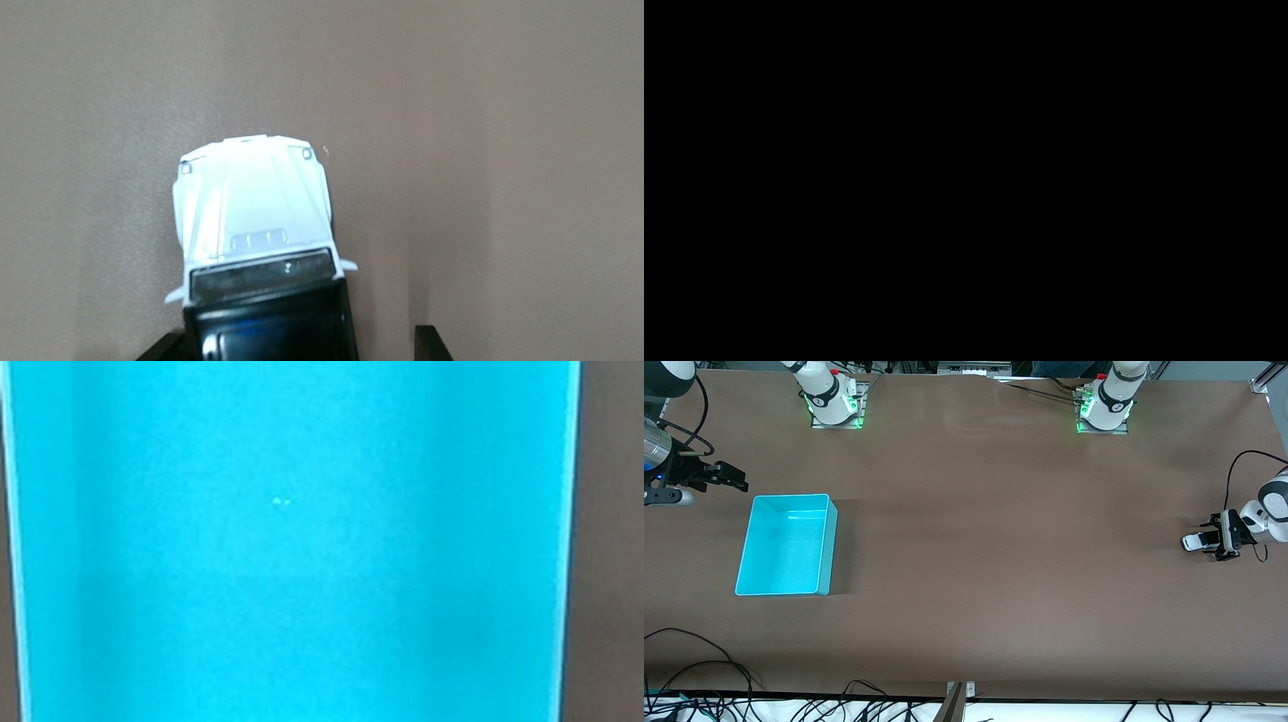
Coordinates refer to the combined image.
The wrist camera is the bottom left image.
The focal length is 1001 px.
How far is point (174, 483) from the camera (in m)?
0.475
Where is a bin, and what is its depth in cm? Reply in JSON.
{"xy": [292, 504], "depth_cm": 47.9}
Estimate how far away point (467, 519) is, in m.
0.476
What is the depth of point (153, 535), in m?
0.480
